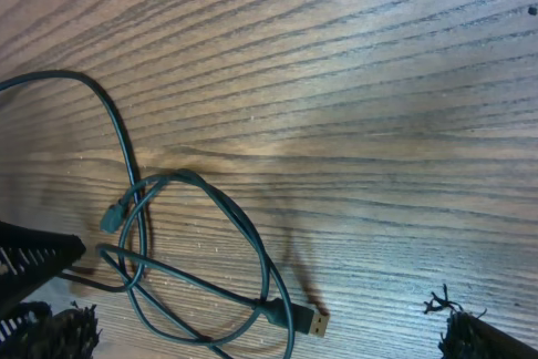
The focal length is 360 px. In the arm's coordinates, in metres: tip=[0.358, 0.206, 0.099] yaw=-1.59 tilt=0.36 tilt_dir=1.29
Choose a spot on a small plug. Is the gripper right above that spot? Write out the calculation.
Small plug: pixel (112, 221)
Going straight down, the gripper lands at: (343, 202)
Error right in the image: about -0.156 m
Error up in the image: about -0.033 m
Image right, in the arm's axes = (cos(yaw), sin(yaw)) = (cos(-1.59), sin(-1.59)) = (-0.019, -1.000)
Image up, in the arm's axes = (-sin(yaw), cos(yaw)) = (1.000, -0.019)
Move = error right * image right + error up * image up = -0.156 * (-0.019, -1.000) + (-0.033) * (1.000, -0.019) = (-0.030, 0.157) m
Goal = tip + move = (0.358, 0.206) + (-0.030, 0.157) = (0.328, 0.363) m
Length of the move = sqrt((-0.030)^2 + 0.157^2) = 0.160 m
Lined up (within 0.02 m)? 0.160 >= 0.02, so no
